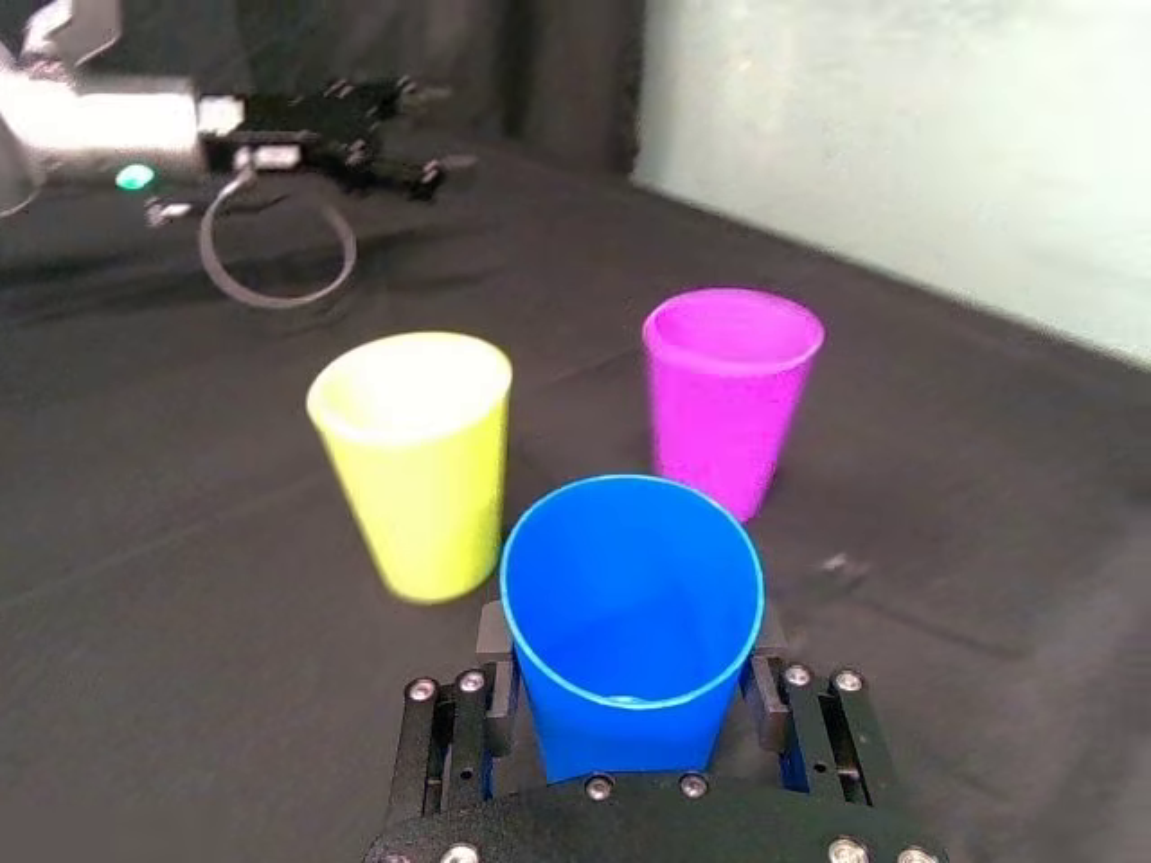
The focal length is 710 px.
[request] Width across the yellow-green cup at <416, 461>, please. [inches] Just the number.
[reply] 2.3
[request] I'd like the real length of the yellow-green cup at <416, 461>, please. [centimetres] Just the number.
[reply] 9.5
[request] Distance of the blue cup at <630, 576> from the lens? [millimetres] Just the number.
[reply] 190
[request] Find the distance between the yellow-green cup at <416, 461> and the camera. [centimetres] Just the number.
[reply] 21.0
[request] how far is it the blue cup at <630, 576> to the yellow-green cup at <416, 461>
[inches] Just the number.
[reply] 2.8
